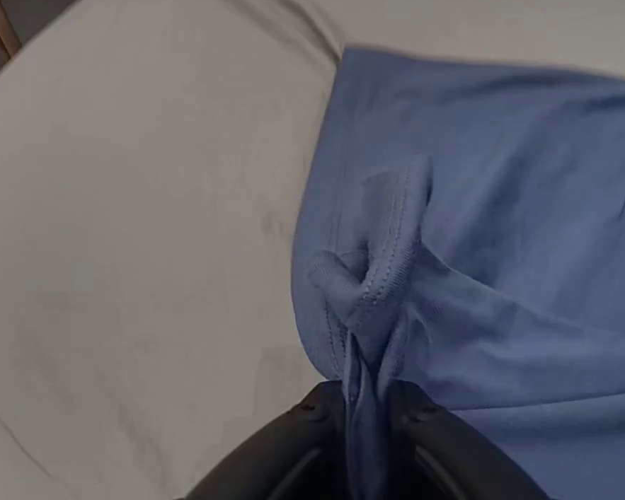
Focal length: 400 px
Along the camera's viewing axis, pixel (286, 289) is 22.3 centimetres out.
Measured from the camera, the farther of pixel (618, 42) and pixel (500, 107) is pixel (618, 42).
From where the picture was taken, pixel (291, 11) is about 42.1 centimetres away.
